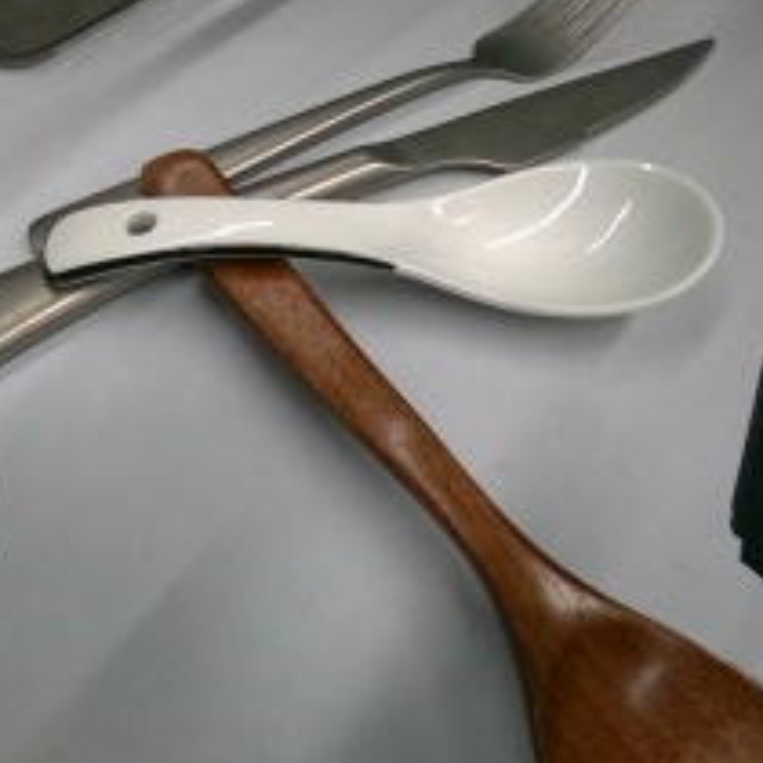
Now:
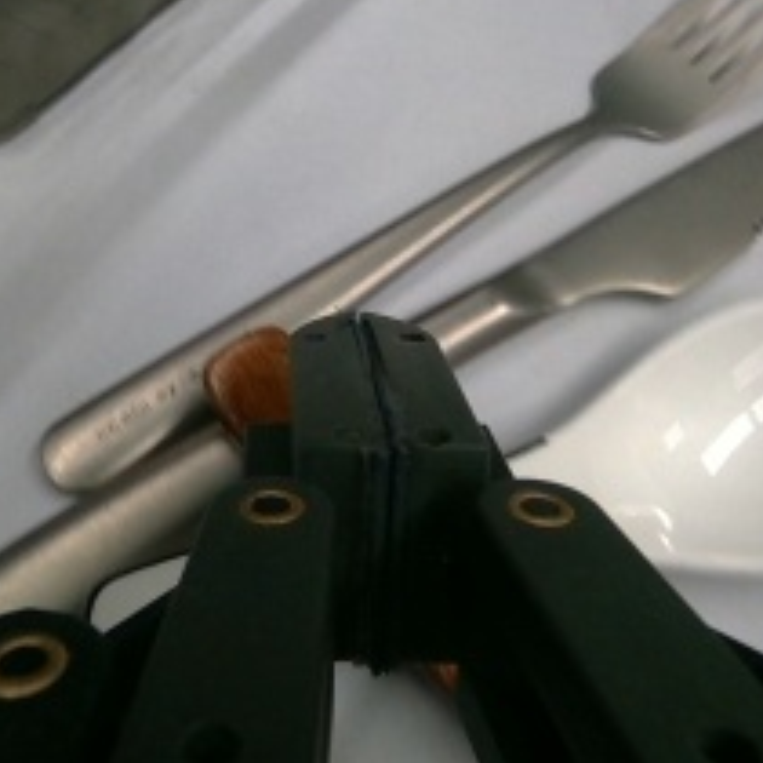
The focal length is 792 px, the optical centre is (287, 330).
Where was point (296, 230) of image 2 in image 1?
[231, 123]
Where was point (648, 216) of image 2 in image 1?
[499, 120]
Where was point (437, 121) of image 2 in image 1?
[348, 64]
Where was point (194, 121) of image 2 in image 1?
[166, 59]
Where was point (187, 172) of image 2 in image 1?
[157, 88]
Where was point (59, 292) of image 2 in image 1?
[56, 150]
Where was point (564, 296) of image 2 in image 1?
[425, 162]
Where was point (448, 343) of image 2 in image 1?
[329, 183]
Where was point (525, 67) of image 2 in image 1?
[421, 34]
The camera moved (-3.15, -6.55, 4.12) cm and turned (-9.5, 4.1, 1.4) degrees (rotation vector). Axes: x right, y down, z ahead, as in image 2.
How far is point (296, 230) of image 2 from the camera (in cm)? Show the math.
Same point in image 1: (231, 123)
Lens distortion: small
Without the rotation = (231, 123) rotated by (9.5, -4.1, -1.4) degrees = (161, -25)
Disparity in y = -25 - 230 = -255 px
Pixels from centre = -25 - 330 = -355 px
Depth = (focal length * move down - pixels from centre * move ahead) / disparity = (792 * (-6.55) - (-355) * 4.12) / (-255) = (-5187.6 - (-1462.6)) / (-255) = -3725 / (-255) = 14.6 cm
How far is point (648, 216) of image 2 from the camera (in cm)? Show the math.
Same point in image 1: (499, 120)
Lens distortion: small
Without the rotation = (499, 120) rotated by (9.5, -4.1, -1.4) degrees = (443, -28)
Disparity in y = -28 - 216 = -244 px
Pixels from centre = -28 - 330 = -358 px
Depth = (focal length * move down - pixels from centre * move ahead) / disparity = (792 * (-6.55) - (-358) * 4.12) / (-244) = (-5187.6 - (-1474.96)) / (-244) = -3712.64 / (-244) = 15.2 cm
